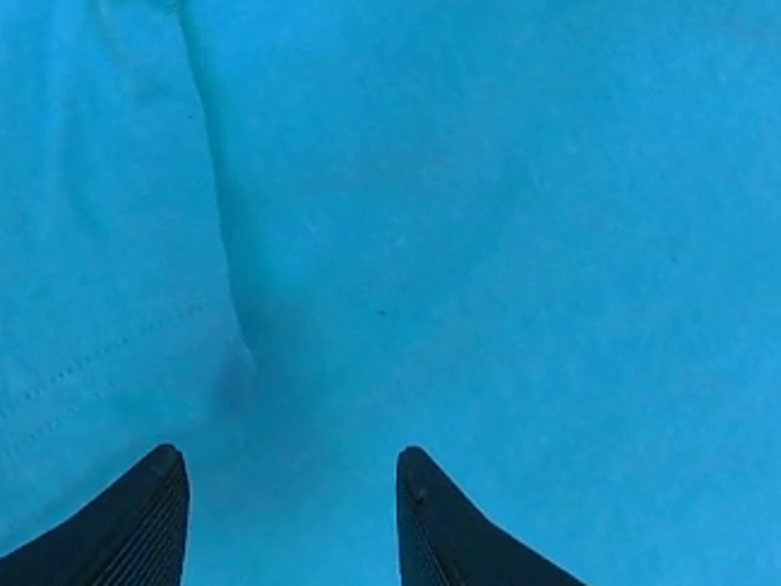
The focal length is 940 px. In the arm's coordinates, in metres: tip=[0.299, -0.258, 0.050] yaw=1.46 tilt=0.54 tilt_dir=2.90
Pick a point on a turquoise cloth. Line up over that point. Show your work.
Turquoise cloth: at (599, 135)
Where the gripper would land: (279, 391)
Offset right in the picture ≈ 0.057 m
Offset up in the picture ≈ 0.048 m
Picture right, in the arm's axes = (cos(yaw), sin(yaw)) = (cos(1.46), sin(1.46)) = (0.111, 0.994)
Picture up, in the arm's axes = (-sin(yaw), cos(yaw)) = (-0.994, 0.111)
Move = offset right · picture right + offset up · picture up = 0.057 · (0.111, 0.994) + 0.048 · (-0.994, 0.111) = (-0.041, 0.062) m
Goal = tip + move = (0.299, -0.258) + (-0.041, 0.062) = (0.258, -0.196) m
Length of the move = √((-0.041)² + 0.062²) = 0.074 m
Lined up to begin with (within 0.02 m)? 0.074 ≥ 0.02, so no
